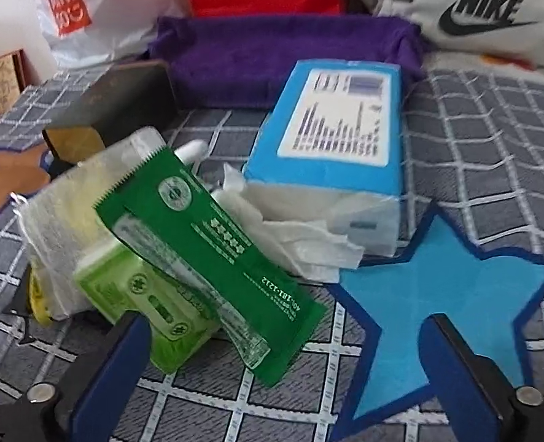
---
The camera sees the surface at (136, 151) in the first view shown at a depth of 0.209 metres.
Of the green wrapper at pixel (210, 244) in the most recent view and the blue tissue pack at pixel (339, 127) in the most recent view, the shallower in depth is the green wrapper.
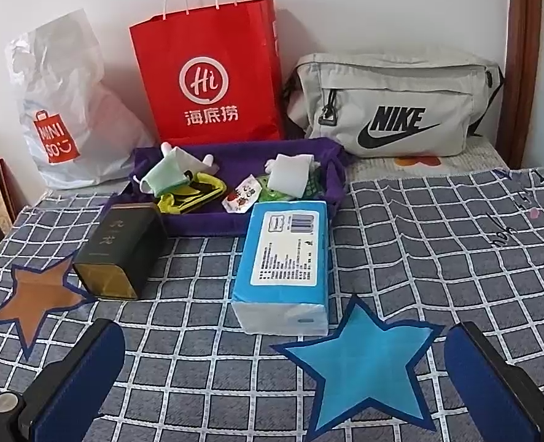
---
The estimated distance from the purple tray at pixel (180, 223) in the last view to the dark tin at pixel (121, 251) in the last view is 0.107 metres.
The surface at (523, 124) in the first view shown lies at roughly 0.305 metres from the camera.
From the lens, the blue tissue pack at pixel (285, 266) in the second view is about 0.372 metres away.
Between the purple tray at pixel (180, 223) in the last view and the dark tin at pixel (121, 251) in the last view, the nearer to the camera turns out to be the dark tin.
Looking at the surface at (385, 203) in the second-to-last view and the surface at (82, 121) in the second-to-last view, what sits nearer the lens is the surface at (385, 203) in the second-to-last view.
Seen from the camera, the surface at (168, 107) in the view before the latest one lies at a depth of 0.356 metres.
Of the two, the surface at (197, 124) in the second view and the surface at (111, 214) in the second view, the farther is the surface at (197, 124) in the second view.
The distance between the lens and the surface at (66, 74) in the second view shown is 0.520 metres.
